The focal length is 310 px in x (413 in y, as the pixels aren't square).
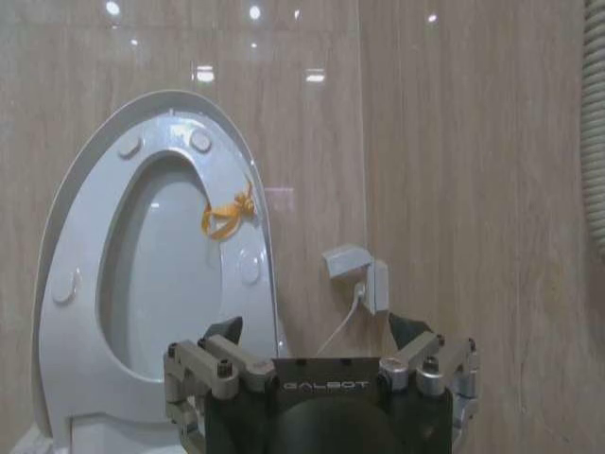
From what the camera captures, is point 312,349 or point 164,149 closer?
point 164,149

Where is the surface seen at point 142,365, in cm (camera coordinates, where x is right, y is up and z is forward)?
(-28.5, -17.4, 52.0)

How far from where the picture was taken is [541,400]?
1.064 feet

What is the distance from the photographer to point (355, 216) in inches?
34.43

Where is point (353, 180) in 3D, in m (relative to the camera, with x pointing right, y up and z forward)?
(0.133, 0.111, 0.878)

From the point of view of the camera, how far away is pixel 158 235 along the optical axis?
1.859 ft

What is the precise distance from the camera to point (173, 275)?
0.56 m

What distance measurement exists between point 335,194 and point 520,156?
0.55 meters

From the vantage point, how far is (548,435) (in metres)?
0.32

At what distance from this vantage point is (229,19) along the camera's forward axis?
837 millimetres

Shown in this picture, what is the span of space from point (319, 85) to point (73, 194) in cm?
62.3

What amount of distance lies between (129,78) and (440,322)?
0.85 metres

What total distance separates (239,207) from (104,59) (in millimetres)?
572

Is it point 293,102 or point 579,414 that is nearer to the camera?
point 579,414

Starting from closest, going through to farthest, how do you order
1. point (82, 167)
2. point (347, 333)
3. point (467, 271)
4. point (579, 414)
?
point (579, 414) < point (467, 271) < point (82, 167) < point (347, 333)

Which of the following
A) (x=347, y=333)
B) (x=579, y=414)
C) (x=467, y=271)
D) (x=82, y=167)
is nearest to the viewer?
(x=579, y=414)

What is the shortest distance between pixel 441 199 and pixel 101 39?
87.5 cm

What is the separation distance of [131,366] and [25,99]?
2.048 ft

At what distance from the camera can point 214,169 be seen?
559 millimetres

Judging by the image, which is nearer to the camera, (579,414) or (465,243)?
(579,414)

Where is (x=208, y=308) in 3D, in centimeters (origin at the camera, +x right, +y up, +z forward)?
(-18.1, -10.6, 55.7)

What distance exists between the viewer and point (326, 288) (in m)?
0.86

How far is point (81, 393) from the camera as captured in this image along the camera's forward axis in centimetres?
44.7
